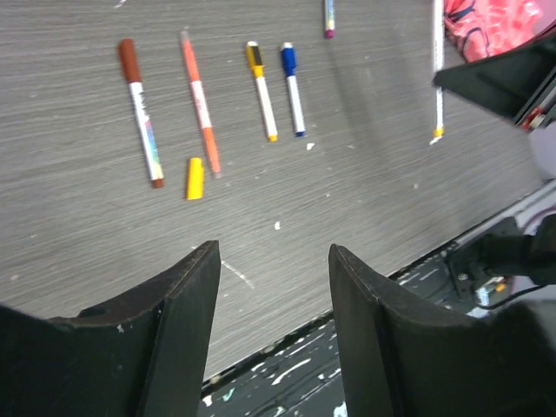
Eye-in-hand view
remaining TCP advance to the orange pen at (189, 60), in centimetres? 25.2 centimetres
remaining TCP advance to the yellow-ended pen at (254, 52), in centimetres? 28.9 centimetres
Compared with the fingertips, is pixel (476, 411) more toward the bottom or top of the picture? bottom
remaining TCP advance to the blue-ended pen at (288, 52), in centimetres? 30.9 centimetres
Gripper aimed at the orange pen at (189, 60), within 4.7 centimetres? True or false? false
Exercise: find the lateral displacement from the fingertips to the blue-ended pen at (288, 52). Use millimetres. right by 13 millimetres
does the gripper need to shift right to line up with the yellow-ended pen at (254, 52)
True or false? false
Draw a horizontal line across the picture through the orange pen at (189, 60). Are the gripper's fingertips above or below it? below
